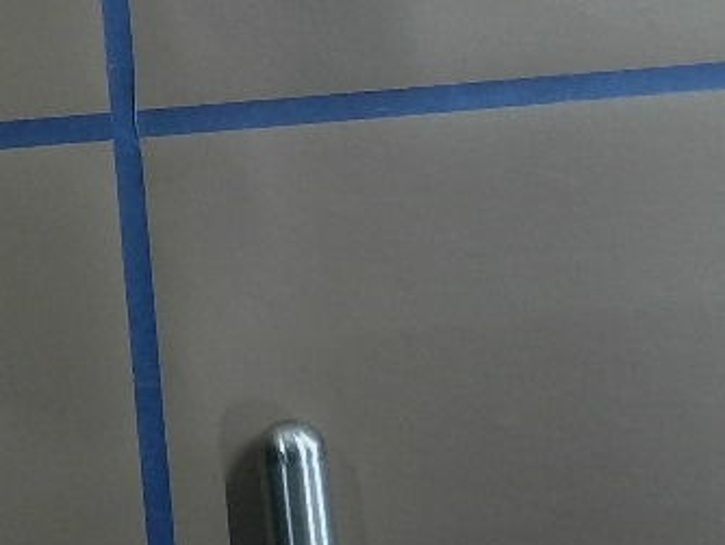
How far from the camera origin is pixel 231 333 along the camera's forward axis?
35.8cm

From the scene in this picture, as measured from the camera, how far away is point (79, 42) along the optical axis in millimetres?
346

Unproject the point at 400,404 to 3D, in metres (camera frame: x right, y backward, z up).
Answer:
(0.013, -0.366, -0.047)

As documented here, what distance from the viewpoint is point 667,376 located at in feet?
1.23

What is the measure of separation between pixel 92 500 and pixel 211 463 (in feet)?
0.14

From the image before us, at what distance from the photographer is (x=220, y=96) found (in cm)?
35.3

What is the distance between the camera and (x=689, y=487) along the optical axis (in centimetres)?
37.9

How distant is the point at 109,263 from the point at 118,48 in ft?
0.25

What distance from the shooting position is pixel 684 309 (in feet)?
1.23

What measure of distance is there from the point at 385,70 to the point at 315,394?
11.8cm

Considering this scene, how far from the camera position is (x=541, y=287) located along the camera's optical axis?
1.212 ft

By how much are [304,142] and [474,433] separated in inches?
4.73

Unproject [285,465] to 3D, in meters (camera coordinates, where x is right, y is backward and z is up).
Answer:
(-0.027, -0.349, -0.066)

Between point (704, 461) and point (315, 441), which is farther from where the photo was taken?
point (704, 461)

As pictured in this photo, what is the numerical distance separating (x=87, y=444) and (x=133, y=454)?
1.7 centimetres

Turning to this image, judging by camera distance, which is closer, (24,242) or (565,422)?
(24,242)

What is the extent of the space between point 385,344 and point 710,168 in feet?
0.43

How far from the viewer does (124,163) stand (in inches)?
13.80

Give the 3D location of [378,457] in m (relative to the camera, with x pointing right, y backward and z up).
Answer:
(0.005, -0.366, -0.066)

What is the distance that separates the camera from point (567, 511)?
1.228 feet

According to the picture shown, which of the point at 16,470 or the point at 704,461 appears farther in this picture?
the point at 704,461
